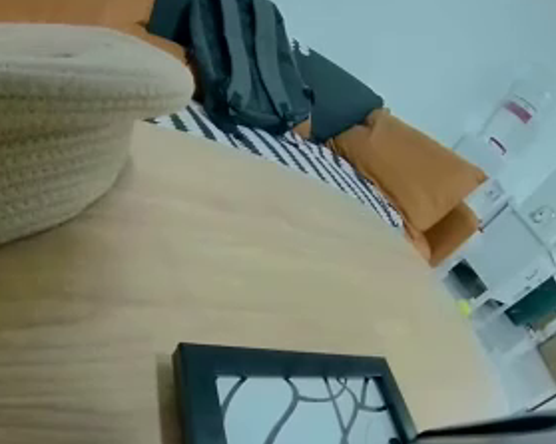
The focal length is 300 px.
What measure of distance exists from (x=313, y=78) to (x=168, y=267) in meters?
1.119

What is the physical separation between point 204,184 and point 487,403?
1.300ft

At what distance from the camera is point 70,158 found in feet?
0.443

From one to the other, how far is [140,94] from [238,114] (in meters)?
0.673

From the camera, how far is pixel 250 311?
18.6cm

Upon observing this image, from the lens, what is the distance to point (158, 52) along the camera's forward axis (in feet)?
0.672

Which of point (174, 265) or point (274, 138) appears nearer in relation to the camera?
point (174, 265)

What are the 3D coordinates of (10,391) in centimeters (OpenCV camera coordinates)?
(-10.4, 6.0, 7.5)

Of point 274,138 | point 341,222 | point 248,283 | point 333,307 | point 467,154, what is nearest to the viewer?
point 248,283

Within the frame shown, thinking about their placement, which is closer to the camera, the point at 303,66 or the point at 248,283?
the point at 248,283

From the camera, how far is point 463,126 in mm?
1643

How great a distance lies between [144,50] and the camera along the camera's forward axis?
19.0 centimetres

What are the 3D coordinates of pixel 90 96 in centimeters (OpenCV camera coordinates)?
(-6.8, -5.3, 10.6)

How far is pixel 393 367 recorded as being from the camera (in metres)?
0.226

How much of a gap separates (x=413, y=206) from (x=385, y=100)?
0.624 meters

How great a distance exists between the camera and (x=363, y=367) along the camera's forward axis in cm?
16.0

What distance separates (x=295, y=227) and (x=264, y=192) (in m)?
0.060

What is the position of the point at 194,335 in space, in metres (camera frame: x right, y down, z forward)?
(-0.044, 0.060, 0.148)

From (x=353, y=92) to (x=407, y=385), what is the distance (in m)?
1.222

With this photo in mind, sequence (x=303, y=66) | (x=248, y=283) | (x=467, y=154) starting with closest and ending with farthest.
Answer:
1. (x=248, y=283)
2. (x=303, y=66)
3. (x=467, y=154)

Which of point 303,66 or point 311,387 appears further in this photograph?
point 303,66

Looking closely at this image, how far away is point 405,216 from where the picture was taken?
99.4cm

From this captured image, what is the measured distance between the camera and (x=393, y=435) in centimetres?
13.9
